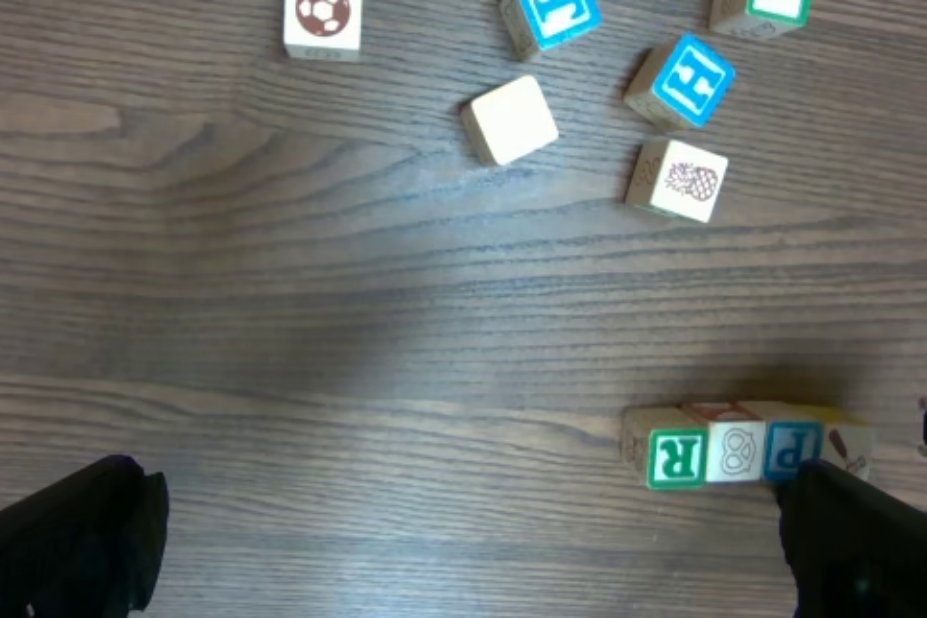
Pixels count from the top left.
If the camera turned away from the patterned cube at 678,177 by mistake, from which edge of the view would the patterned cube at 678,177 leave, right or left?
Right
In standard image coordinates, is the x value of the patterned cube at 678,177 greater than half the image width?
Yes
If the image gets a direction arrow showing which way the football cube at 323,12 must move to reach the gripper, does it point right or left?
Right
